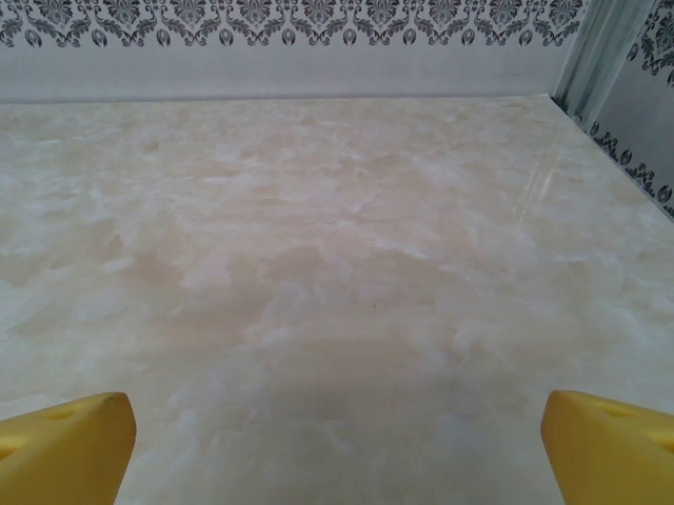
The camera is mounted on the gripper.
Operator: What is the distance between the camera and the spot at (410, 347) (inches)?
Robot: Estimated at 8.1 in.
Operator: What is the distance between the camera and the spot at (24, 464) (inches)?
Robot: Estimated at 2.5 in.
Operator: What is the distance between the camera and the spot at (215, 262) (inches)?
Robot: Estimated at 9.6 in.
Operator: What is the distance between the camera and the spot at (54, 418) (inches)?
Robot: Estimated at 3.0 in.
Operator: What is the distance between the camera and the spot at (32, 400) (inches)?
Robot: Estimated at 7.1 in.
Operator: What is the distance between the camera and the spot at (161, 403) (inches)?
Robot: Estimated at 7.2 in.
